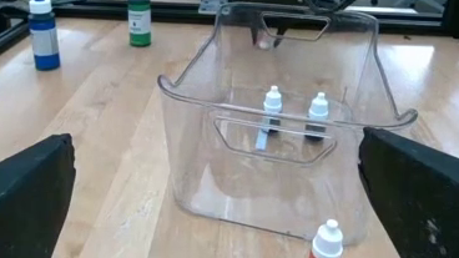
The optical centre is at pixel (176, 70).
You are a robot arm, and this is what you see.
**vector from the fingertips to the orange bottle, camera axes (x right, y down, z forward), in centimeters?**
(7.8, 8.2, 12.5)

